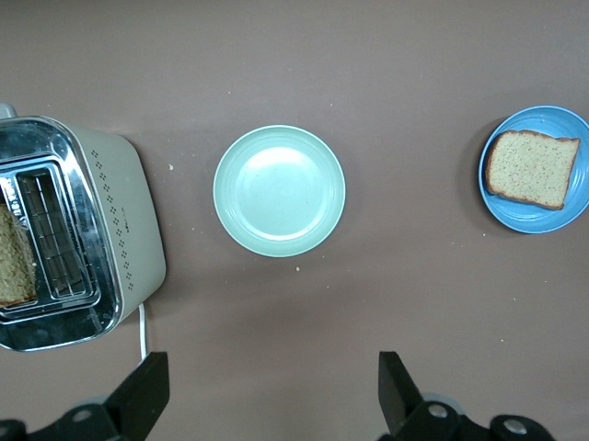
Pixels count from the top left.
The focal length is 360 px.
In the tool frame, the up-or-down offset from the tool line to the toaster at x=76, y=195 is 7 cm up.
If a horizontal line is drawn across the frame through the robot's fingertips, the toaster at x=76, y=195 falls above it.
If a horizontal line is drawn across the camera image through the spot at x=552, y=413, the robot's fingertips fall above it.
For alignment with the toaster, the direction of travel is left.
